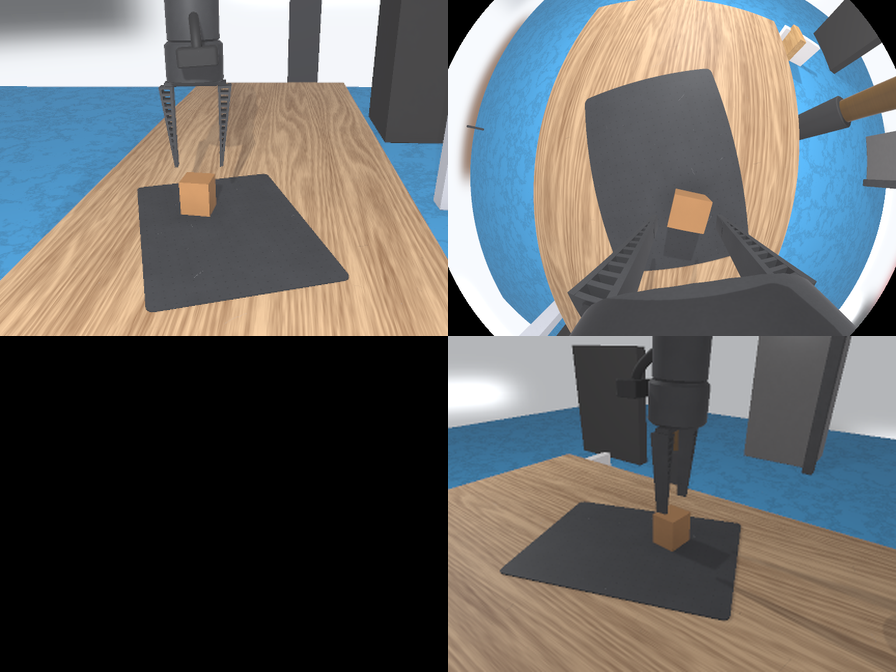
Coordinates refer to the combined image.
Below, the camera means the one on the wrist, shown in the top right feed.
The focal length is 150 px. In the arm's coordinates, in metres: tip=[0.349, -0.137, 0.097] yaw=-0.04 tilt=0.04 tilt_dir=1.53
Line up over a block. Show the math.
Block: at (689, 211)
Going straight down, the gripper lands at: (686, 216)
Gap right in the image: about 0.004 m
Gap up in the image: about 0.006 m
Image right, in the arm's axes = (cos(yaw), sin(yaw)) = (cos(-0.04), sin(-0.04)) = (0.999, -0.040)
Image up, in the arm's axes = (-sin(yaw), cos(yaw)) = (0.040, 0.999)
Move = gap right * image right + gap up * image up = 0.004 * (0.999, -0.040) + 0.006 * (0.040, 0.999) = (0.004, 0.006) m
Target = tip + move = (0.349, -0.137) + (0.004, 0.006) = (0.353, -0.131) m
Distance to move = sqrt(0.004^2 + 0.006^2) = 0.007 m
Lined up before moving (within 0.02 m)? 0.007 < 0.02, so yes
